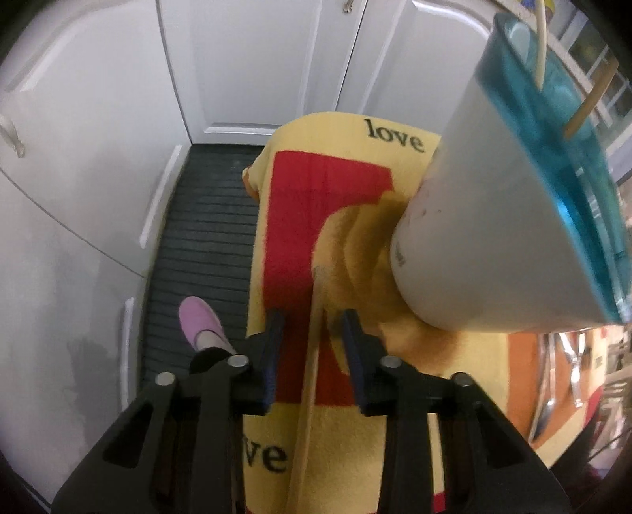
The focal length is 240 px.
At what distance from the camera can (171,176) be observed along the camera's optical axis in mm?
596

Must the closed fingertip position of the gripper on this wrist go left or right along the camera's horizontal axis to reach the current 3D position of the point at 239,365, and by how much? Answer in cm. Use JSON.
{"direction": "left", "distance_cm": 2.5}

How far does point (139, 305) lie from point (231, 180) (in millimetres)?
467

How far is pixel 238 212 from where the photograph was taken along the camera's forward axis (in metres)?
0.69

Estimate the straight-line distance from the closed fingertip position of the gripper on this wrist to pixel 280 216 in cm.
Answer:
6.5

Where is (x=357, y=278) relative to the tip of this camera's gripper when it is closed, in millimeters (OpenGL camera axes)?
(26, 24, -9)

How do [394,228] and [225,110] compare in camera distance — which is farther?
[225,110]

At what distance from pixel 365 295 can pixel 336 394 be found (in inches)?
2.27

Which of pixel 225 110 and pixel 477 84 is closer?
pixel 477 84

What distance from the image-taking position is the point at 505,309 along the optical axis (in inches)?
2.61

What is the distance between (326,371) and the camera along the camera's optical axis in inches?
4.68

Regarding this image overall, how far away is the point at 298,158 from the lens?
16.3 cm

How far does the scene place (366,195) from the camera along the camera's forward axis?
0.16m

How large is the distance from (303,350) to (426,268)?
0.242ft

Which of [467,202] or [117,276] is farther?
[117,276]

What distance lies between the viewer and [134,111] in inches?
13.45

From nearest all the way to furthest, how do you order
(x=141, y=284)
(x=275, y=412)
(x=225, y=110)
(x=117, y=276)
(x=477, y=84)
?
(x=477, y=84)
(x=275, y=412)
(x=117, y=276)
(x=141, y=284)
(x=225, y=110)

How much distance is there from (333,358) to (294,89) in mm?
627

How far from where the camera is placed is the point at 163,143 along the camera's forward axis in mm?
515

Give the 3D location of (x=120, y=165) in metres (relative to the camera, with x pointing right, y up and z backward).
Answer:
(-0.392, 0.191, -0.355)

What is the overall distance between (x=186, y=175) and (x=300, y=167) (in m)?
0.71

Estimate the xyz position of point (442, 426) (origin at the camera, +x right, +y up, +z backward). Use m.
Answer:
(0.046, -0.059, -0.062)

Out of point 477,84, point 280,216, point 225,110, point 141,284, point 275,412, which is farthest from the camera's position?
point 225,110

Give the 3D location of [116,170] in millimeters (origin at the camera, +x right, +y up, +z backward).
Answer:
(-392, 178, -347)

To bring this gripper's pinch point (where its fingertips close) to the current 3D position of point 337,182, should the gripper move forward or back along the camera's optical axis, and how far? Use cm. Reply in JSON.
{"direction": "forward", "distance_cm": 2.9}

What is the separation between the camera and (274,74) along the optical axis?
1.539ft

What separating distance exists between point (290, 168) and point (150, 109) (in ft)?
1.73
